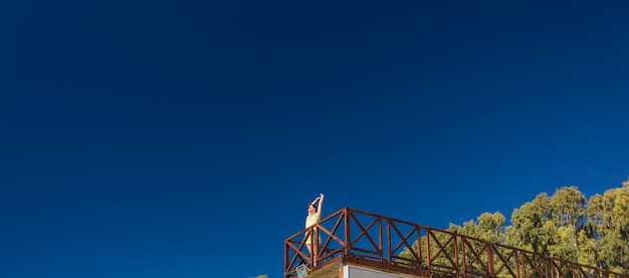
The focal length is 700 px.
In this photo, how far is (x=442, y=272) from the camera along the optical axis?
50.7 feet

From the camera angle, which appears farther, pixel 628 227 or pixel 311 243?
pixel 628 227

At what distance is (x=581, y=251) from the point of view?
1270 inches

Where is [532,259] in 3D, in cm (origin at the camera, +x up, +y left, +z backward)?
(-529, -955, -3061)

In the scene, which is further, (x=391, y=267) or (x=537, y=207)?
(x=537, y=207)

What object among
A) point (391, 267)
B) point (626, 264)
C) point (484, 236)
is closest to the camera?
point (391, 267)

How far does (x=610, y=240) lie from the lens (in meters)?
31.6

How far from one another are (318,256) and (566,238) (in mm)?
21816

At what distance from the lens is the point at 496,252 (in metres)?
16.8

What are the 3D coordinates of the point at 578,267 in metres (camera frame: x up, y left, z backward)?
(-3.54, -7.25, -19.17)

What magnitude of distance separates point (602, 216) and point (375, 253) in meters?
23.1

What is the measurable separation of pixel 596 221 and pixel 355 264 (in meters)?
24.0

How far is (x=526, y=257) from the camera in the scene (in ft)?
57.9

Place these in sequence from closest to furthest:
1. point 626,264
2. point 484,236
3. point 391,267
point 391,267, point 626,264, point 484,236

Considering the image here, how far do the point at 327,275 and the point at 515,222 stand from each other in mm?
22344

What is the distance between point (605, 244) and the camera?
3175 centimetres

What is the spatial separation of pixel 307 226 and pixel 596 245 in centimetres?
2128

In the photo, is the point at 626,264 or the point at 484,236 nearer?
the point at 626,264

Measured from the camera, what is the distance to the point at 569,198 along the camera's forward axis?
35.3m

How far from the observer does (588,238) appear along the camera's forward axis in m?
33.4

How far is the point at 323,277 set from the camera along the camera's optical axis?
14.2m

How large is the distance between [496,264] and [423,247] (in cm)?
724

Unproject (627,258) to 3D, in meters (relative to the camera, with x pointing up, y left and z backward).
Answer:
(-5.36, -14.04, -31.27)
